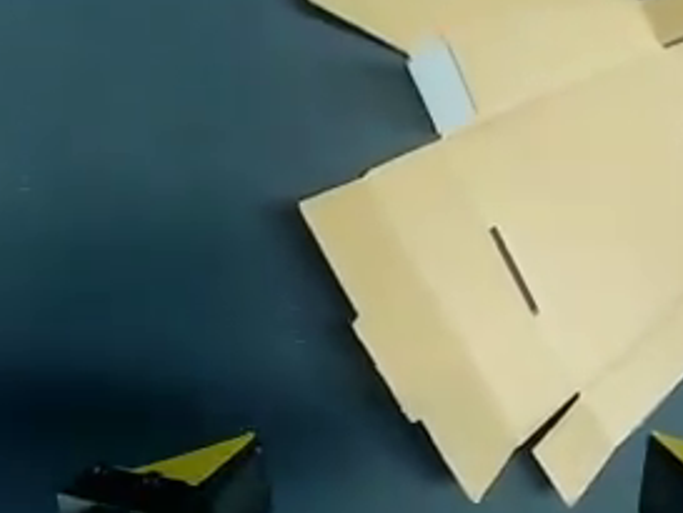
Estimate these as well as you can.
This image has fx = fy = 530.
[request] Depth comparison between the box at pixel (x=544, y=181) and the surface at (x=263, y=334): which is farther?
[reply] The box at pixel (x=544, y=181).
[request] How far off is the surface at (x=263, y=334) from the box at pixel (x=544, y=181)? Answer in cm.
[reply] 15 centimeters.
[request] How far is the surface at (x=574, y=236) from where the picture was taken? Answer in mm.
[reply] 245 millimeters.
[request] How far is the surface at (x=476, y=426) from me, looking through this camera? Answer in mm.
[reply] 213 millimeters.
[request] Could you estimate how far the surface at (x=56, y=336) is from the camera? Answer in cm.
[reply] 18 centimeters.
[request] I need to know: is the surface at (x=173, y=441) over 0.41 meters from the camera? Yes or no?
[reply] No.
